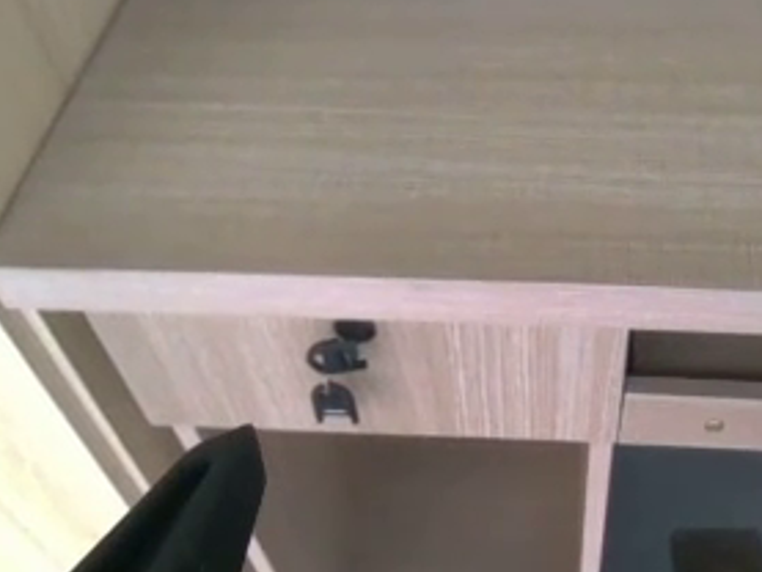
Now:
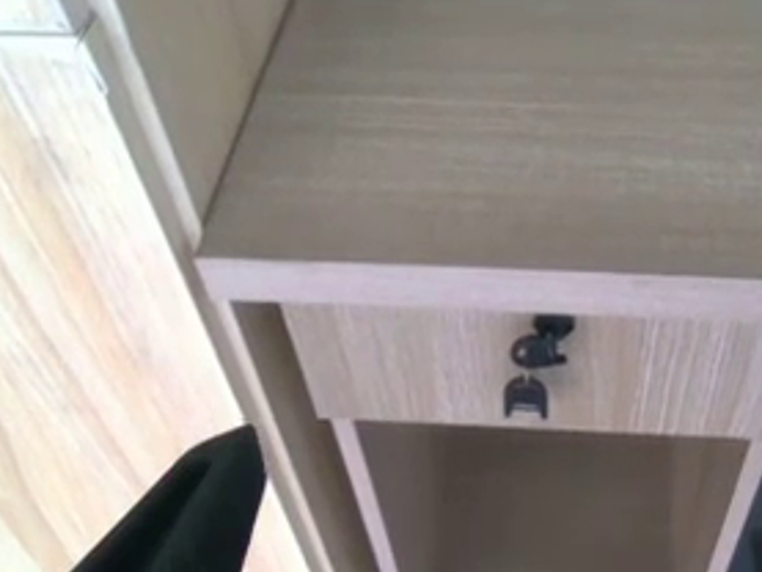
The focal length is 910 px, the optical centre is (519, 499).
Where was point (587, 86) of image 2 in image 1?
[399, 91]
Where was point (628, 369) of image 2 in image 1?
[440, 374]
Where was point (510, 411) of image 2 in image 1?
[322, 416]
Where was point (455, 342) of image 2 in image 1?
[264, 348]
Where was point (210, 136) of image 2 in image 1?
[4, 144]
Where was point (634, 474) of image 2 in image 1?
[544, 476]
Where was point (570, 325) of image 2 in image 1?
[371, 331]
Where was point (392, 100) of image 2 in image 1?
[201, 107]
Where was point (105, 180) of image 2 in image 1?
out of view
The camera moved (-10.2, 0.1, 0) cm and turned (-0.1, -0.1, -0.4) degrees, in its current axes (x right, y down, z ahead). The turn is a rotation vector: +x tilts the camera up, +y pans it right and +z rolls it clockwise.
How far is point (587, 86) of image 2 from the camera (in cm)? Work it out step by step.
Same point in image 1: (399, 91)
Lens distortion: small
With the camera's turn undone = (399, 91) rotated by (0.1, 0.1, 0.4) degrees = (403, 88)
Shift in x = 403 − 587 = -184 px
Pixels from centre = 403 − 519 = -116 px
Depth = (focal length × move right − pixels from centre × move ahead) / shift = (910 × (-10.2) − (-116) × 0) / (-184) = (-9282 − 0) / (-184) = -9282 / (-184) = 50.4 cm
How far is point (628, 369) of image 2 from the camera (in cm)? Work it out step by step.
Same point in image 1: (440, 374)
Lens distortion: small
With the camera's turn undone = (440, 374) rotated by (0.1, 0.1, 0.4) degrees = (442, 372)
Shift in x = 442 − 628 = -186 px
Pixels from centre = 442 − 519 = -77 px
Depth = (focal length × move right − pixels from centre × move ahead) / shift = (910 × (-10.2) − (-77) × 0) / (-186) = (-9282 − 0) / (-186) = -9282 / (-186) = 49.9 cm
